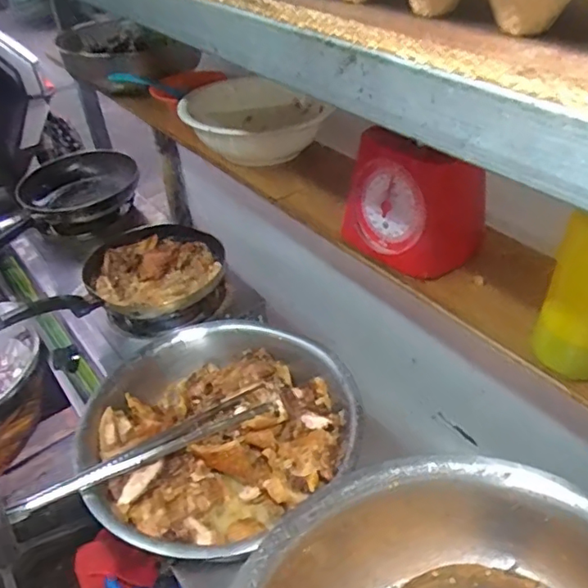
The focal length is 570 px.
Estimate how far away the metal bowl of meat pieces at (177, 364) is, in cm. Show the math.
Opposite edges: (75, 441), (361, 441)
True size: about 44.2 cm
Size in the image = 361 - 75 = 286 px
Depth = focal length * true size / size in the image = 570 * 44.2 / 286 = 88.1 cm
